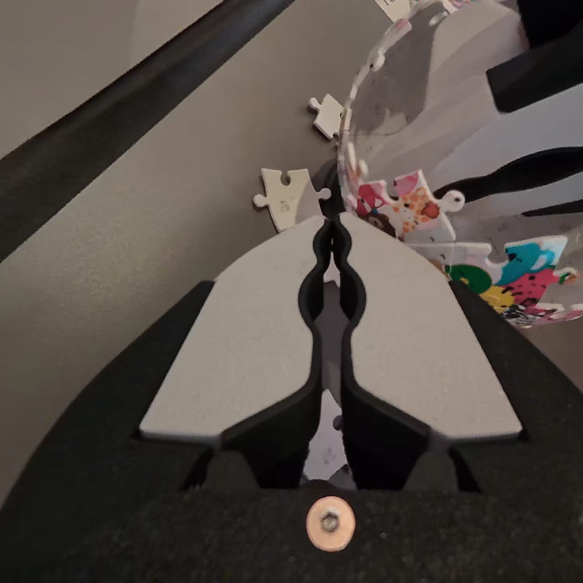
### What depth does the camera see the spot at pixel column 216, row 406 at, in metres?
0.07 metres

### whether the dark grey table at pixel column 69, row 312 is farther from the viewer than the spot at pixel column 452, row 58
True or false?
True

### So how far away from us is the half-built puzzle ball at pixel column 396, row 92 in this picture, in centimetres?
13 centimetres

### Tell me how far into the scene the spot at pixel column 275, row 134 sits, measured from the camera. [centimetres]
19 centimetres

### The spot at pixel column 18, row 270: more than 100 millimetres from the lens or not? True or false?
True

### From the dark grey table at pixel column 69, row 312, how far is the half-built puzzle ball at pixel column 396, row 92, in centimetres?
13 centimetres

